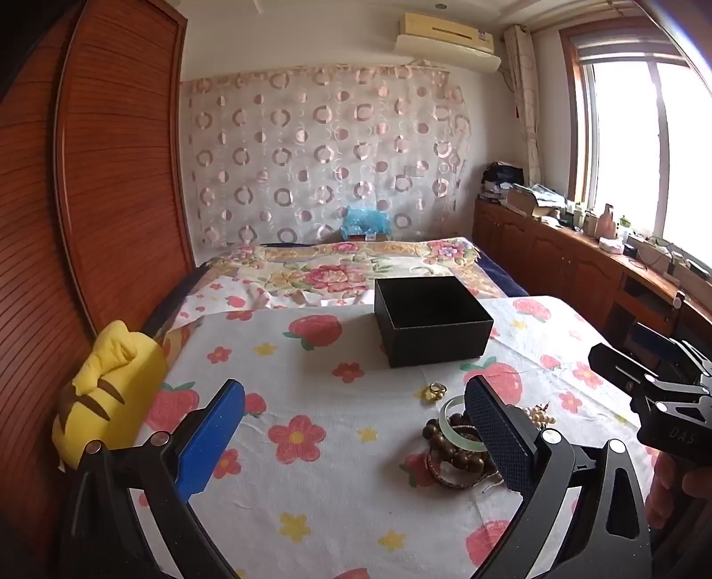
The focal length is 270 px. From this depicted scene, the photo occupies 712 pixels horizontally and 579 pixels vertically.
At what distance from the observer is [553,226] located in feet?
4.268

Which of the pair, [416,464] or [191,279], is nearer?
[416,464]

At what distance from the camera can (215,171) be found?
5.815ft

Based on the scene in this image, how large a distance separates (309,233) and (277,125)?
0.921 metres

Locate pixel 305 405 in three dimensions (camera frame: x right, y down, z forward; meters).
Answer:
(-0.052, 0.107, 0.268)

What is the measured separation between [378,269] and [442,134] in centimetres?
143.2

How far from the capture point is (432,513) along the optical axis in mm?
164

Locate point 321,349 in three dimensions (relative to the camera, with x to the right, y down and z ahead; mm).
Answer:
(-45, 60, 348)

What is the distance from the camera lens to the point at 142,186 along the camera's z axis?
2.399 feet

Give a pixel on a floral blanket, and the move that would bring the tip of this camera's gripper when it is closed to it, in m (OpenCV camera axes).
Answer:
(337, 267), offset (-0.084, -0.207, 1.169)

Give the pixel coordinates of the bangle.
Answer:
(458, 427)

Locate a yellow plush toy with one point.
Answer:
[111, 392]

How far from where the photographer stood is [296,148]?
5.879ft

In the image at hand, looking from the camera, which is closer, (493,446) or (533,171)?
(493,446)

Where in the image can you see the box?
[431, 321]

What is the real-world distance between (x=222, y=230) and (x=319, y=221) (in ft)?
2.660

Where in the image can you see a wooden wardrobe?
(111, 177)

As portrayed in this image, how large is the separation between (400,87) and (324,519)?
2.364 metres

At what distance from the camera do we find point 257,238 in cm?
209.6

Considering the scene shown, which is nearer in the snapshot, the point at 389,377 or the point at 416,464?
the point at 416,464

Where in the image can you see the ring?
(434, 392)

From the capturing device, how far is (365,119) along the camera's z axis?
173.7 centimetres

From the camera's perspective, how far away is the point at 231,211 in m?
1.952
